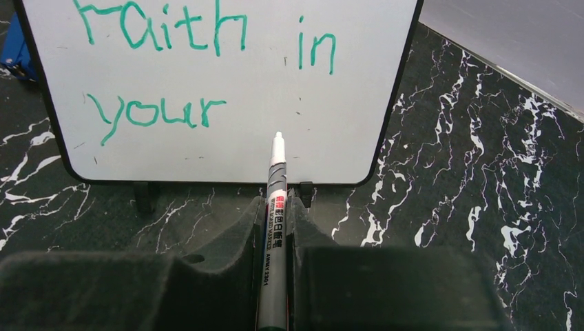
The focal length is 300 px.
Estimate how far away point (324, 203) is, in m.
0.343
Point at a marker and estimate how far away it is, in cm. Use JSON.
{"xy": [273, 312], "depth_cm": 9.7}
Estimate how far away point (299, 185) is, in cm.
30.3
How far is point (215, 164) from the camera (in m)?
0.275
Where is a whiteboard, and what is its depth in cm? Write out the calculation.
Pixel: (177, 79)
Opposite edges: (45, 92), (394, 92)
Size in the image = 394 - 45 = 349 px
Actual size ≈ 28.1 cm
Depth = focal length × actual size / size in the image = 300 × 28.1 / 349 = 24.2 cm
